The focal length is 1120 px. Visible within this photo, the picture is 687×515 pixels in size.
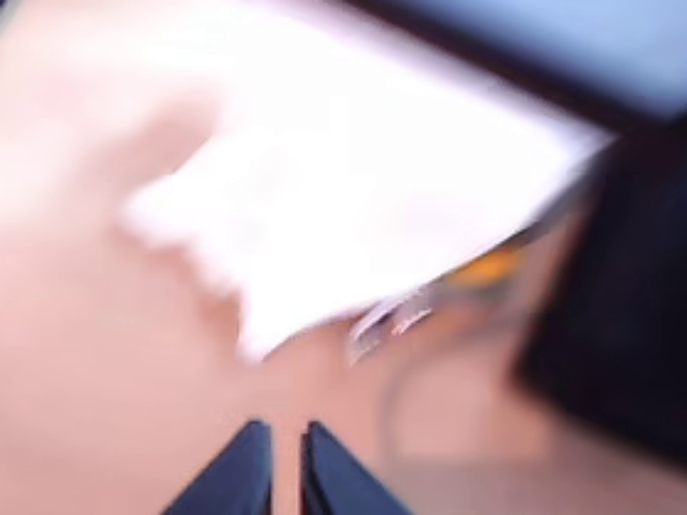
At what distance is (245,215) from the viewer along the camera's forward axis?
319 mm

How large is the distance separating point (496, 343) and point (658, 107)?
4.96 inches

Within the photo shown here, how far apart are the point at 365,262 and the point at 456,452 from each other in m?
0.060

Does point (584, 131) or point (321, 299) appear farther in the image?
point (321, 299)

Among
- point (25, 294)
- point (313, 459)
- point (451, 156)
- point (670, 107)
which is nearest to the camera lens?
point (313, 459)

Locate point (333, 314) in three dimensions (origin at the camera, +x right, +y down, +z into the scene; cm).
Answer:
(-0.3, 1.6, 31.5)

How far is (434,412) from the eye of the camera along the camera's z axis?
1.054 feet

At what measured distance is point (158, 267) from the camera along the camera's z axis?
12.89 inches

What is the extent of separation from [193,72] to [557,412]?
0.148 metres

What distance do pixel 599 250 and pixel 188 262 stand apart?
4.59 inches

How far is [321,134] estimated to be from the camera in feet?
1.011

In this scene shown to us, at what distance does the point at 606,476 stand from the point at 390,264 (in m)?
0.085

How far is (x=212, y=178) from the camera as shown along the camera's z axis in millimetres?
324

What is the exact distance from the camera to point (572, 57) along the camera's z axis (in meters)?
0.213

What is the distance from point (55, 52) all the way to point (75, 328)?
8.8 centimetres

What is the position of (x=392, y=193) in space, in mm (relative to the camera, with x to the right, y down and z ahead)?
(13, -17, 302)

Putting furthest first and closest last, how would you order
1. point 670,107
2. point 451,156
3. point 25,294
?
point 25,294 → point 451,156 → point 670,107

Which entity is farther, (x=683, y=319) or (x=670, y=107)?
(x=683, y=319)

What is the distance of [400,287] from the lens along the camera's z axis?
0.309 m

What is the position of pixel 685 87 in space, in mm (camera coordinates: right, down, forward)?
(62, -31, 207)

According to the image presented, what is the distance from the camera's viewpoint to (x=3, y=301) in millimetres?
322

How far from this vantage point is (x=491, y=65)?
22.4 centimetres

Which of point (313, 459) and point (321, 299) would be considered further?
point (321, 299)
